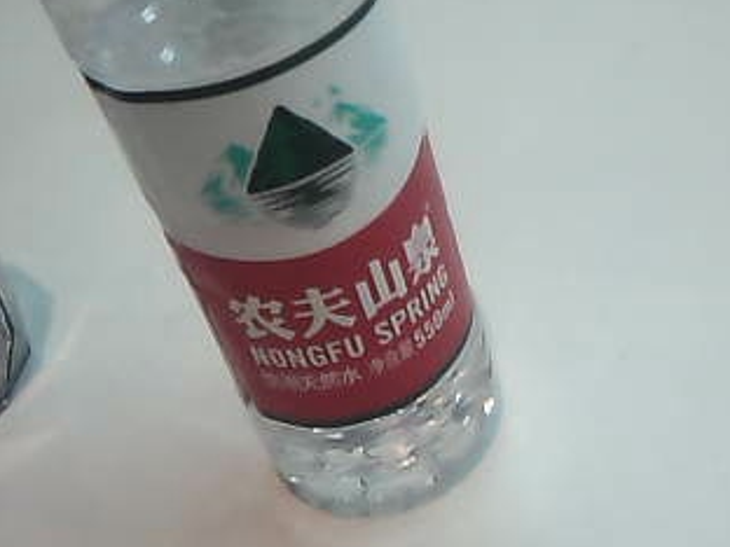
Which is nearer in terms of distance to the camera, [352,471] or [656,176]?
[352,471]

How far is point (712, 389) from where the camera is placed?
0.27 meters

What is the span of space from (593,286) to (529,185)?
0.180ft

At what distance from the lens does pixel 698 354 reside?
10.86 inches

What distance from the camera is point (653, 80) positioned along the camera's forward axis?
374 mm

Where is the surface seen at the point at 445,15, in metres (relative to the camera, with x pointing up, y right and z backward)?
(0.111, 0.035, -0.451)

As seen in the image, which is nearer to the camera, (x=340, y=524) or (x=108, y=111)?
(x=108, y=111)

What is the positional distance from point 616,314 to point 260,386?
0.356ft

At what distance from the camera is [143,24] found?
179 millimetres

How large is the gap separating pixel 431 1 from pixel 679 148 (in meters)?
0.17

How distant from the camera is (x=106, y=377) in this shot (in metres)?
0.33

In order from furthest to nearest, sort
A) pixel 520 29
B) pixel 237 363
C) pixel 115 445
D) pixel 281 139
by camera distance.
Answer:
1. pixel 520 29
2. pixel 115 445
3. pixel 237 363
4. pixel 281 139

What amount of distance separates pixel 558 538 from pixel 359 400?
5.8 cm

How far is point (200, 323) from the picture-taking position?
0.34m

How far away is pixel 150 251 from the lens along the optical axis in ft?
1.23

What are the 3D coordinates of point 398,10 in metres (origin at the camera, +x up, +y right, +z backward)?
(0.117, 0.015, -0.466)

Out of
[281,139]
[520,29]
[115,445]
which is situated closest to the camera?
[281,139]

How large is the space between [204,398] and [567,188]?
0.13 metres

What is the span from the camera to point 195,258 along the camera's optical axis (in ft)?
0.71

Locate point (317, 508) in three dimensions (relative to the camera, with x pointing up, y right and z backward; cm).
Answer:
(-5.9, -1.2, -27.3)

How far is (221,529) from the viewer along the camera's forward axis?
27.6 cm

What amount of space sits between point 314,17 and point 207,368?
0.534 feet
